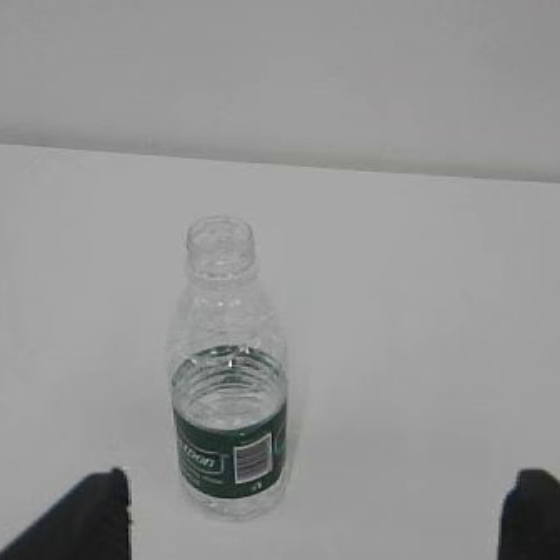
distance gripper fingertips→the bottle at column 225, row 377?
approximately 26.3 cm

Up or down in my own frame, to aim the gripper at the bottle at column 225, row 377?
down

